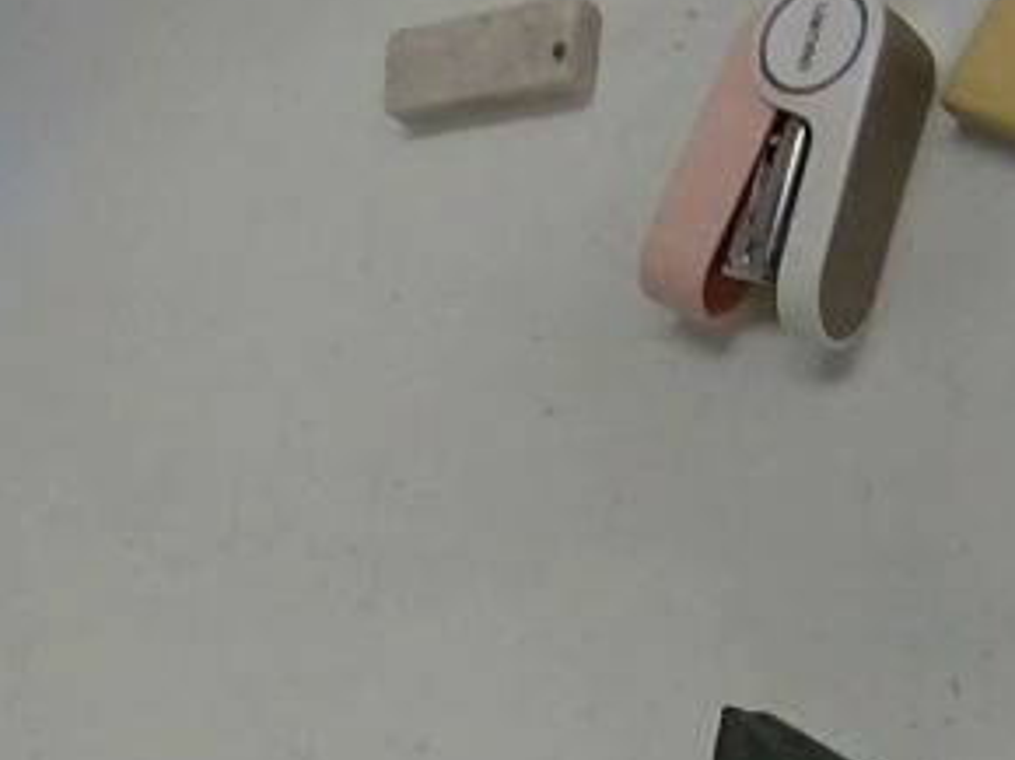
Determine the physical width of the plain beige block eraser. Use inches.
0.9 inches

